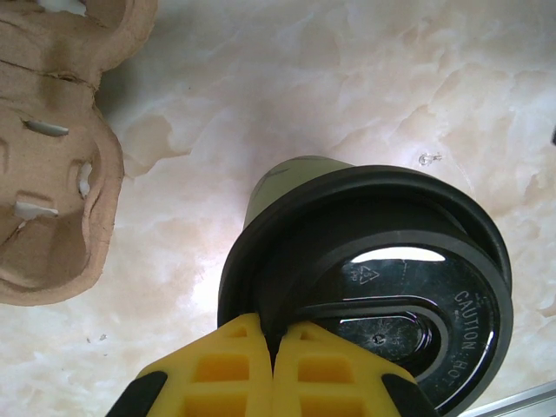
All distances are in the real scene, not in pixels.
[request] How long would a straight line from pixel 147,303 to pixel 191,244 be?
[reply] My estimate is 5.0 centimeters.
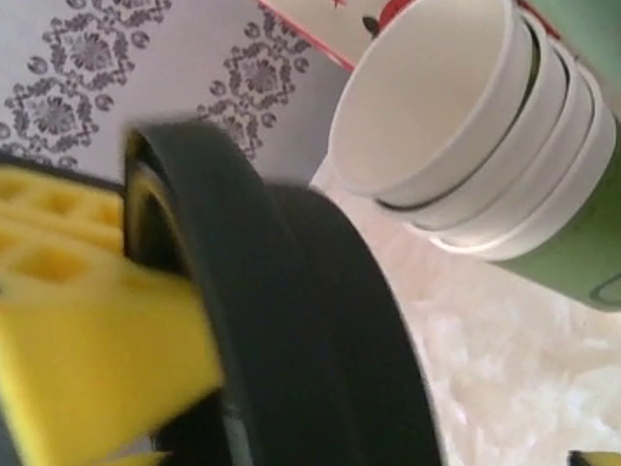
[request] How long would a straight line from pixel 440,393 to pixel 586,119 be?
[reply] My estimate is 20.4 centimeters.
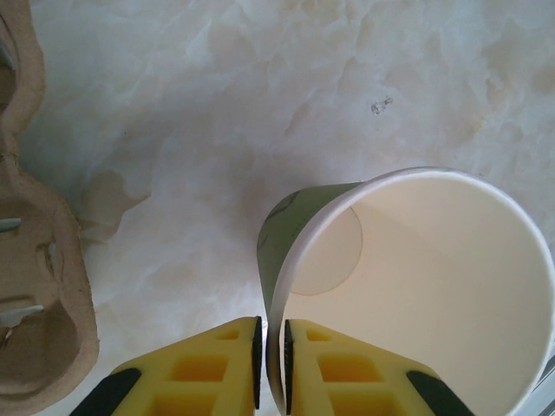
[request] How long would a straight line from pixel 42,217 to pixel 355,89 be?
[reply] My estimate is 18.0 centimeters.
